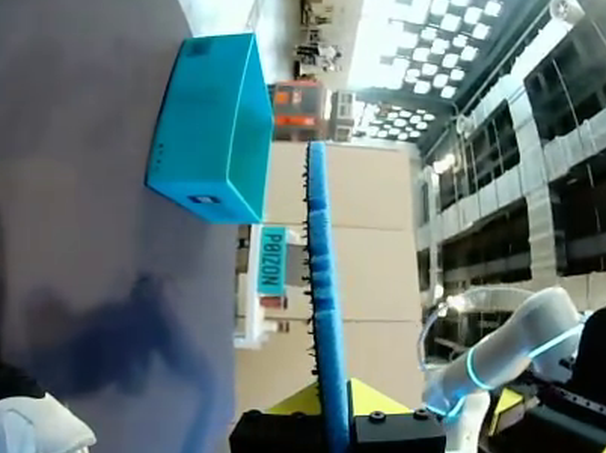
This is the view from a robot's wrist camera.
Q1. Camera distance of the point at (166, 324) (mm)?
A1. 541 millimetres

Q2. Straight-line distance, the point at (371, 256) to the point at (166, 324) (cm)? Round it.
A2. 217 centimetres

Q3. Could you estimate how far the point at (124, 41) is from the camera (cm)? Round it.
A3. 33 centimetres

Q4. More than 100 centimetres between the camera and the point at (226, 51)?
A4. no

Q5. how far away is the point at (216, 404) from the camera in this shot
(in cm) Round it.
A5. 80 centimetres

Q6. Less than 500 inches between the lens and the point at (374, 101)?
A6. yes

